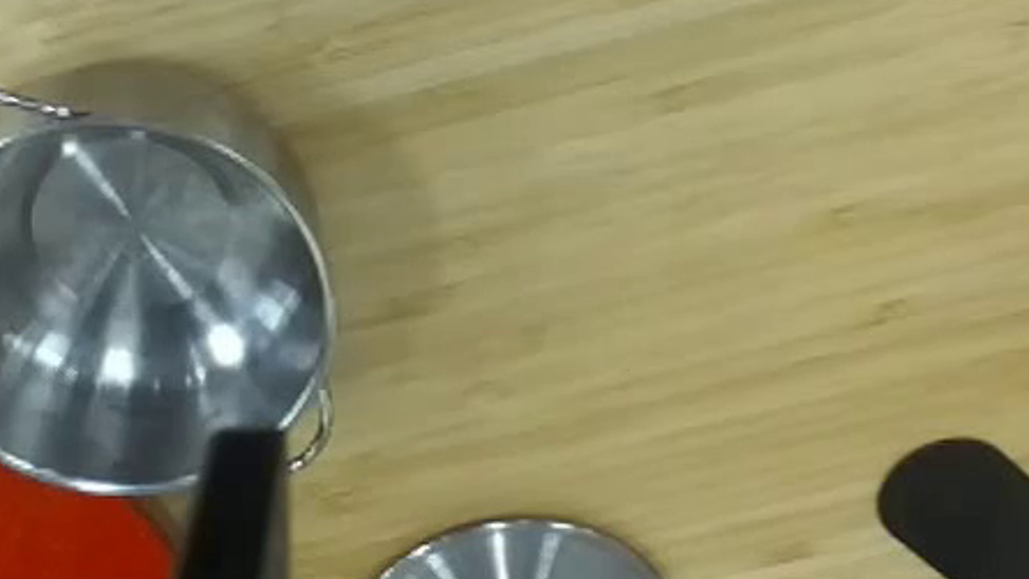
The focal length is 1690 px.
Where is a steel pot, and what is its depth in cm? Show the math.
Pixel: (111, 294)
Endpoints: (77, 69), (140, 494)
Size in the image = √((140 − 77)² + (494 − 69)²) = 430 px
Real size ≈ 12.7 cm
Distance from the camera = focal length × real size / size in the image = 1690 × 12.7 / 430 = 49.9 cm
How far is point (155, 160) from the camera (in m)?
0.508
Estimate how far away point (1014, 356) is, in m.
0.569
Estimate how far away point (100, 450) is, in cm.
50.6
